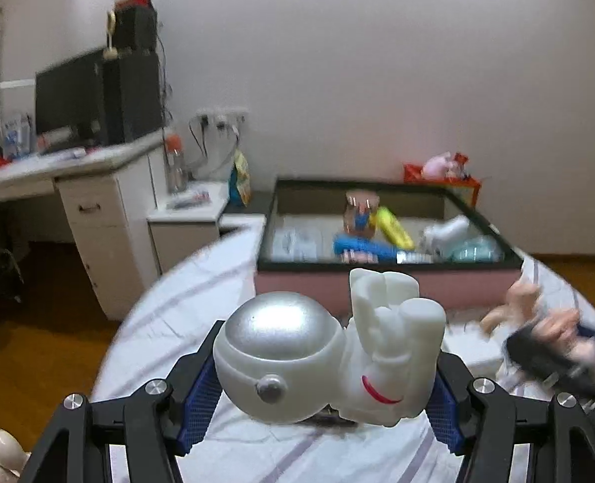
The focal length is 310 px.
Between the white astronaut figurine at (324,356) and the striped bedsheet at (304,480), the more distant from the lens is the striped bedsheet.
Between the spot at pixel (358,58) and the spot at pixel (574,298), the more distant from the lens is the spot at pixel (358,58).
Between the spot at pixel (346,437) and the spot at pixel (141,310), the more distant from the lens is the spot at pixel (141,310).
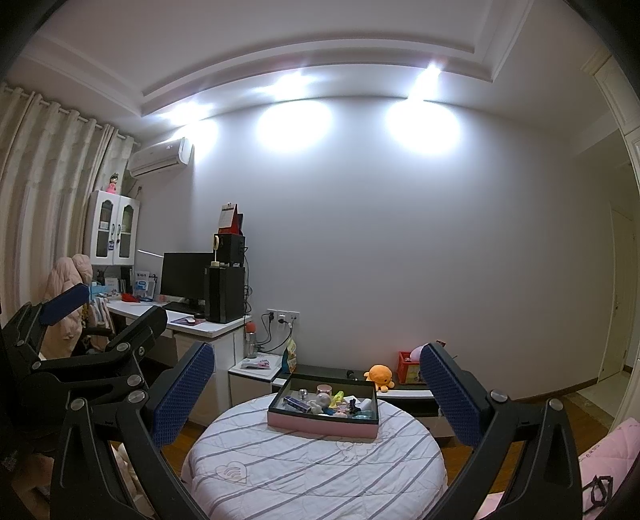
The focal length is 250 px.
Between the round counter at (316,468) and the pink-walled tray at (323,424), the more distant from the lens is the pink-walled tray.
Between the spot at pixel (242,148) and the spot at pixel (459,403), the more distant from the lens is the spot at pixel (242,148).
Between the spot at pixel (432,242) and the spot at pixel (331,404), the more distant from the lens is the spot at pixel (432,242).
